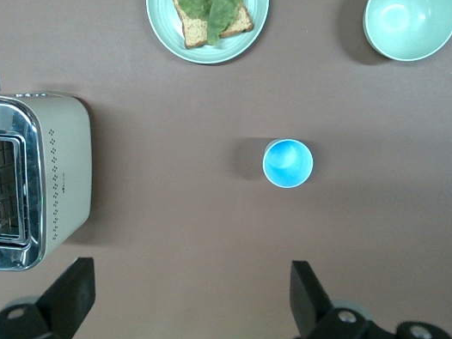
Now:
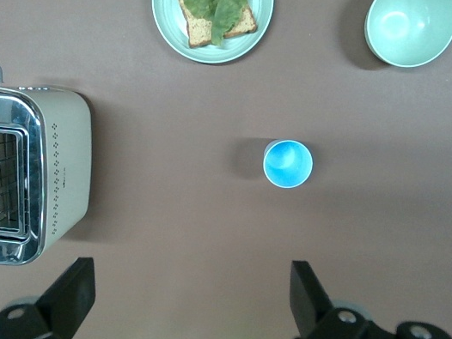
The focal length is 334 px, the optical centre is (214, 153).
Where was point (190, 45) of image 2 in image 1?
[186, 46]
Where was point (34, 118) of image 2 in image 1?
[30, 124]
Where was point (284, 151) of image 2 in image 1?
[285, 150]
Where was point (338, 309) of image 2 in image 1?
on the gripper
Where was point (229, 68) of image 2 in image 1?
[226, 68]
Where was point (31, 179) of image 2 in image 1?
[29, 186]
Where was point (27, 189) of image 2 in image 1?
[25, 195]
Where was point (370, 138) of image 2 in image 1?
[373, 134]
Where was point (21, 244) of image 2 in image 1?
[23, 250]
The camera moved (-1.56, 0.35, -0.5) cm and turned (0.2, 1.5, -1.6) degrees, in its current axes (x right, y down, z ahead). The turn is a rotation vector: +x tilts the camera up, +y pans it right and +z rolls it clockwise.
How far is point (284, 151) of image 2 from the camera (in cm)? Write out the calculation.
Same point in image 1: (285, 150)
Lens distortion: small
With the camera's turn undone = (285, 150) rotated by (-0.2, -1.5, 1.6) degrees = (276, 153)
Disparity in x = 276 - 284 = -8 px, too small to triangulate
Depth ≈ 59.3 cm
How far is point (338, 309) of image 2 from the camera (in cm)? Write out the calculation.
Same point in image 1: it moves with the camera, so can't triangulate
Depth ≈ 11.3 cm
